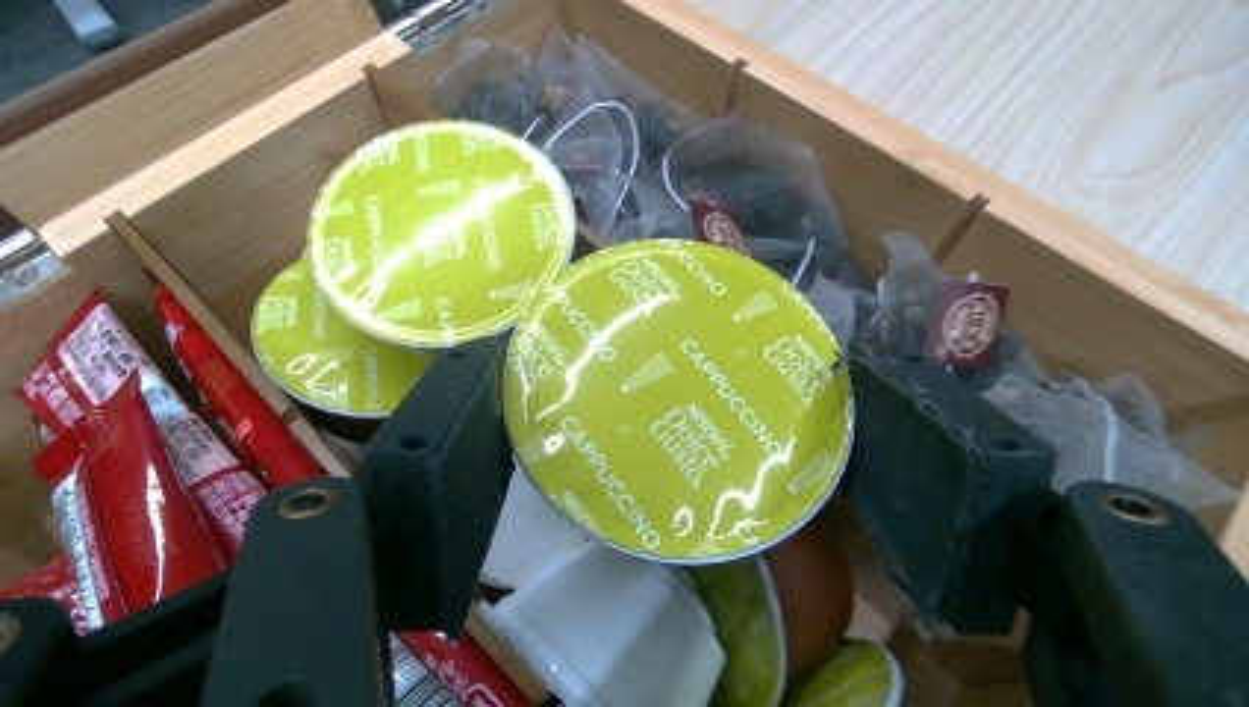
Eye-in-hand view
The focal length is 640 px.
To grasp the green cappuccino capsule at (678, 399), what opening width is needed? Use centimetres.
4.7 cm, roughly.
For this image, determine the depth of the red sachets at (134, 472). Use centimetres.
The red sachets at (134, 472) sits about 10.7 cm away.
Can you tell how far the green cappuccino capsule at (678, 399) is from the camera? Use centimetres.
The green cappuccino capsule at (678, 399) sits about 8.6 cm away.
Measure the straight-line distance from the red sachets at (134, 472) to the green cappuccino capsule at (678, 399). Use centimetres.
Best guess: 9.4 cm.
